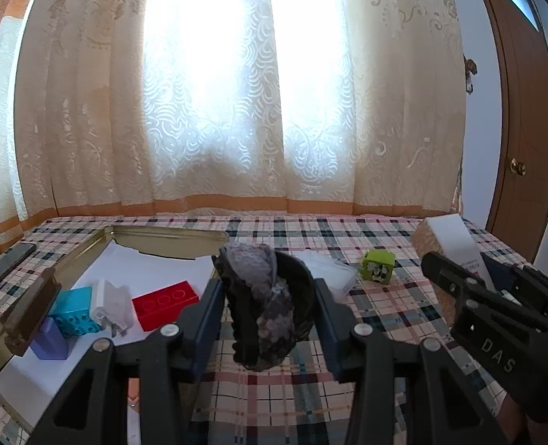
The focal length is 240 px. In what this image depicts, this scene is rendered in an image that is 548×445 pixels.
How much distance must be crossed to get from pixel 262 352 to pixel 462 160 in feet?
2.426

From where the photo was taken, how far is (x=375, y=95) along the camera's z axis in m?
0.401

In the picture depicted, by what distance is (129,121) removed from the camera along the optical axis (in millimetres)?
367

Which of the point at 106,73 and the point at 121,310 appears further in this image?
the point at 106,73

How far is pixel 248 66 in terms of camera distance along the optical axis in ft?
1.167

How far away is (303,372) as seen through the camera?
167 mm

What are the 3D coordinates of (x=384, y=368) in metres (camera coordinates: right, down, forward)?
(0.033, 0.043, 0.056)

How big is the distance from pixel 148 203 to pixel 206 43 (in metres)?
0.347

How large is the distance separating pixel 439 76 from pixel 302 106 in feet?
1.127

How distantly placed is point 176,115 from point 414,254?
499mm

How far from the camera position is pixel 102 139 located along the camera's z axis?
384 mm

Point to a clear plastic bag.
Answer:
(328,272)

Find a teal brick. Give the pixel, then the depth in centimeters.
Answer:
(75, 310), 15.1 centimeters

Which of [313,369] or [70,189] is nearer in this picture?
[313,369]

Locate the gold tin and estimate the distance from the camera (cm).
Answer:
(172, 237), 30.2 cm

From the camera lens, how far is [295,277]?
112 millimetres

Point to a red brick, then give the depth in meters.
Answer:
[164,303], 0.199 meters

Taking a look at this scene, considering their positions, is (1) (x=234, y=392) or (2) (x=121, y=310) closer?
(1) (x=234, y=392)

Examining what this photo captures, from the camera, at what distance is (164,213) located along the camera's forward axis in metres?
0.465

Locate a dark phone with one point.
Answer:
[9, 266]

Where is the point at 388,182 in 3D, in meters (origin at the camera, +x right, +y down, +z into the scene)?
(0.254, -0.088, 0.480)

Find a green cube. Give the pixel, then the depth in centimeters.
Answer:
(378, 266), 27.7 centimeters

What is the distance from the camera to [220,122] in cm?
42.2
